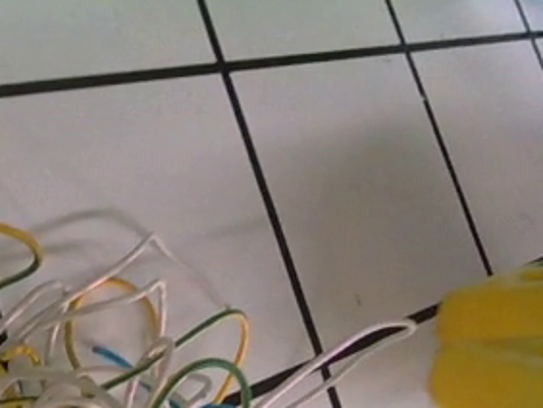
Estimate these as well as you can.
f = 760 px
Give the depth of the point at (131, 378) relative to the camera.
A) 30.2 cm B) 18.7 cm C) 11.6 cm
B) 18.7 cm
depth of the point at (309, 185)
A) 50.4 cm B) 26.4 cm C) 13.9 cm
B) 26.4 cm
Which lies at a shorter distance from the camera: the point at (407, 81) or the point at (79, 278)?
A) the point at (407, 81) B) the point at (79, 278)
B) the point at (79, 278)
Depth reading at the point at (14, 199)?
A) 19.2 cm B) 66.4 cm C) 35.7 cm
A) 19.2 cm
